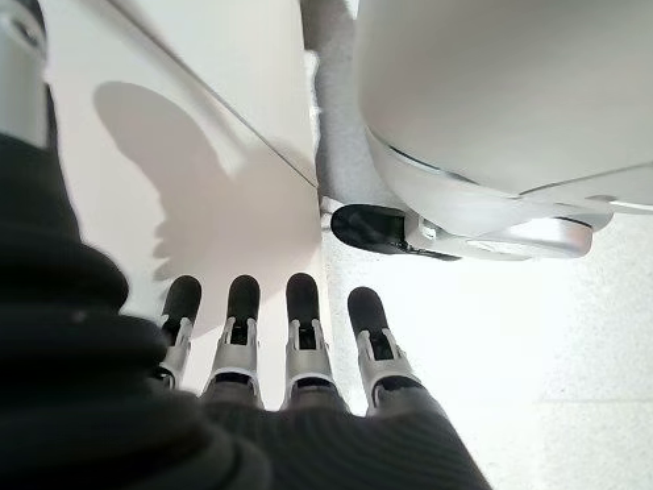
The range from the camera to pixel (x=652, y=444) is 593 mm.
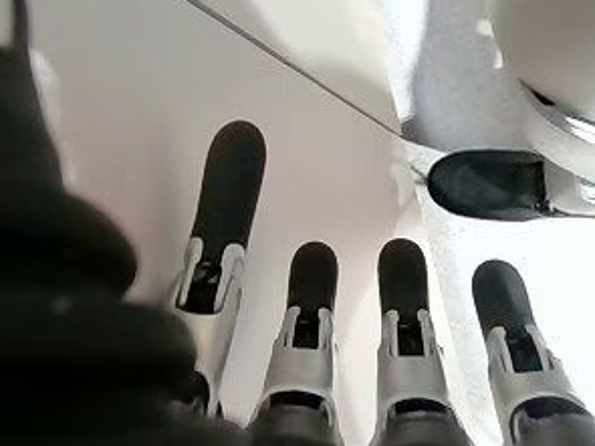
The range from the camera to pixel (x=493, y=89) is 602 mm.
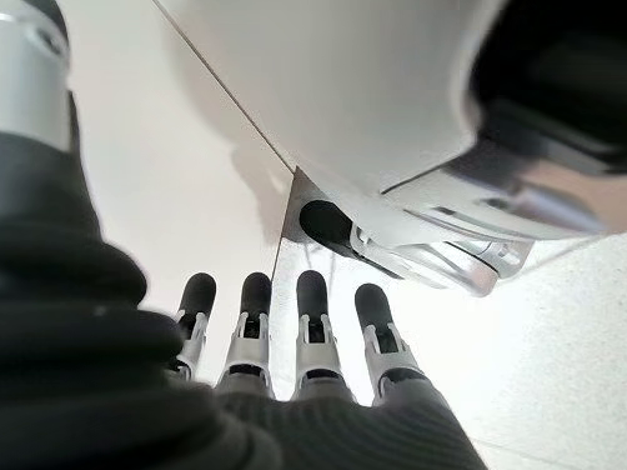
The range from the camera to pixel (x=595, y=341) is 563 mm.
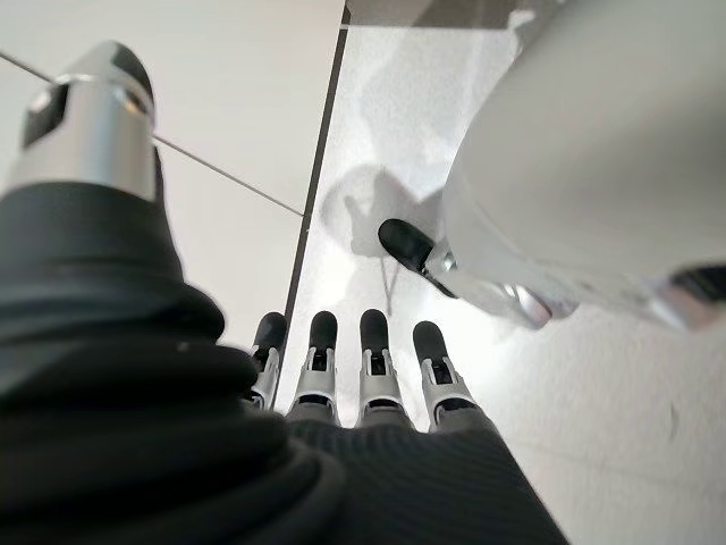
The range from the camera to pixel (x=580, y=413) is 567 mm.
